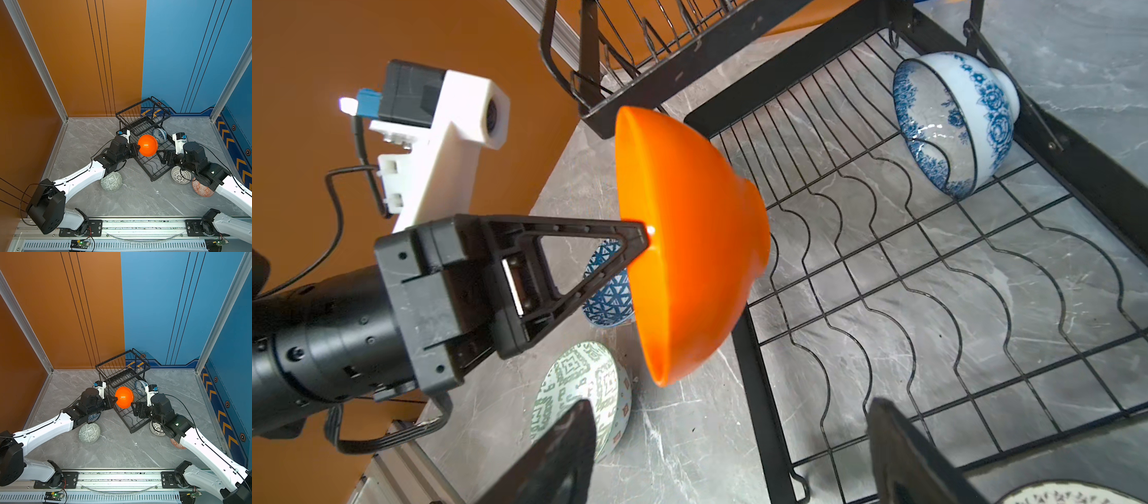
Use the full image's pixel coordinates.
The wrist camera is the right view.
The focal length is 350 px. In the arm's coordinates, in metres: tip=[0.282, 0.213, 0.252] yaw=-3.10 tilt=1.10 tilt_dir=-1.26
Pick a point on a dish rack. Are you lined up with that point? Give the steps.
Dish rack: at (1130, 218)
Going straight down, the gripper lands at: (866, 440)
Gap right in the image ~ 0.198 m
Gap up in the image ~ 0.112 m
Image right, in the arm's axes = (cos(yaw), sin(yaw)) = (cos(-3.10), sin(-3.10)) = (-0.999, -0.042)
Image up, in the arm's axes = (-sin(yaw), cos(yaw)) = (0.042, -0.999)
Move = gap right * image right + gap up * image up = 0.198 * (-0.999, -0.042) + 0.112 * (0.042, -0.999) = (-0.193, -0.120) m
Target = tip + move = (0.282, 0.213) + (-0.193, -0.120) = (0.089, 0.093) m
Length of the move = sqrt((-0.193)**2 + (-0.120)**2) = 0.227 m
Lined up (within 0.02 m)? 0.227 >= 0.02, so no
